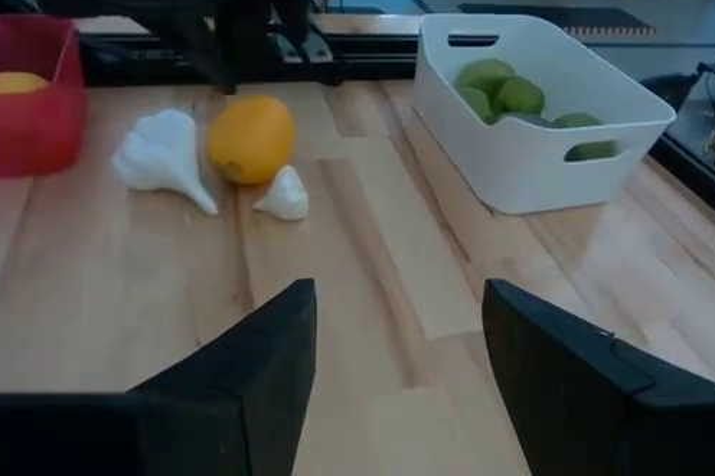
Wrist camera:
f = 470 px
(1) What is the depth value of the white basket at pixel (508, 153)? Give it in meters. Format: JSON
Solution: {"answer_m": 0.324}
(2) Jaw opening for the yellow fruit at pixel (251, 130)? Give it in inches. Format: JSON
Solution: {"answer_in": 2.6}
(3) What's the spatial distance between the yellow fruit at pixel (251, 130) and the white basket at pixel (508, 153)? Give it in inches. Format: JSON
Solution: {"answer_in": 7.0}
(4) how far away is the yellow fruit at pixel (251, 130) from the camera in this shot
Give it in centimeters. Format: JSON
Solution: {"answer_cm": 32.0}
